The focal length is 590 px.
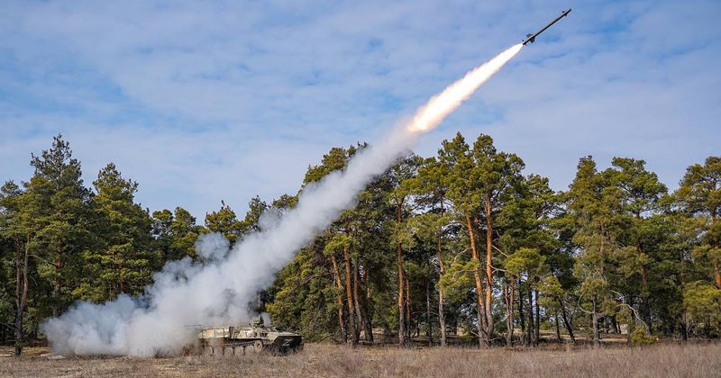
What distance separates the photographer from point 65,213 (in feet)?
132

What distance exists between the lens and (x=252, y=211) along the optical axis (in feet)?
190

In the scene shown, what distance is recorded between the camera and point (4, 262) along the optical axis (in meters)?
40.2

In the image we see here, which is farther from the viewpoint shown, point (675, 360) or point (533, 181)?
point (533, 181)

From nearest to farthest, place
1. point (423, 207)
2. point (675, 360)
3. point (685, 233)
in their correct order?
point (675, 360) < point (685, 233) < point (423, 207)

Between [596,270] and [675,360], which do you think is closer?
[675,360]

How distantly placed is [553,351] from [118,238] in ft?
101

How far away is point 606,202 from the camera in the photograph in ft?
117

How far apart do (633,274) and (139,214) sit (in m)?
37.5

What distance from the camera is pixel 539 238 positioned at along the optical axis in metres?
37.5

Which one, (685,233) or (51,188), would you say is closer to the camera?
(685,233)

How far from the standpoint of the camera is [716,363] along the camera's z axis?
63.9ft

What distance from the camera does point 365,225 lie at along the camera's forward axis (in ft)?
128

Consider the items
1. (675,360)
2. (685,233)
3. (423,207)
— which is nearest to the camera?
(675,360)

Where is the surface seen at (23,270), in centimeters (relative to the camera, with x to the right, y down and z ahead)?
(-2189, 531, 3866)

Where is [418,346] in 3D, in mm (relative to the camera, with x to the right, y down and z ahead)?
(4016, 10928, 41062)

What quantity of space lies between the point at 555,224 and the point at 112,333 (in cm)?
2814

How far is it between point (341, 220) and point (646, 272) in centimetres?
1985

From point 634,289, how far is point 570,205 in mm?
6993

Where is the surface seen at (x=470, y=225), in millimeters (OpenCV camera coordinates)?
(6598, 2199, 35812)

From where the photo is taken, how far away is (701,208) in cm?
3456

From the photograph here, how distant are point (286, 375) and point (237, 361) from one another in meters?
5.91

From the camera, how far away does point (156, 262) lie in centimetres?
4550
